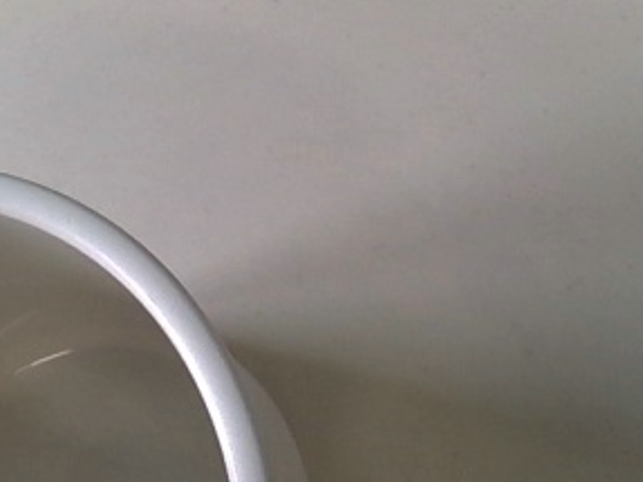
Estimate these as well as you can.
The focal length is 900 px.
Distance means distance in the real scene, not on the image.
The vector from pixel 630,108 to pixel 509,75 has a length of 25mm.
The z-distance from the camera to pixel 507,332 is 185mm.
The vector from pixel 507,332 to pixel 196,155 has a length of 77mm.
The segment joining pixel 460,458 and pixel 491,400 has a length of 13mm.
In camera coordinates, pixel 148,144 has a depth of 203mm.
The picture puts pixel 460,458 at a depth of 178mm.
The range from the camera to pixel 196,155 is 201mm.
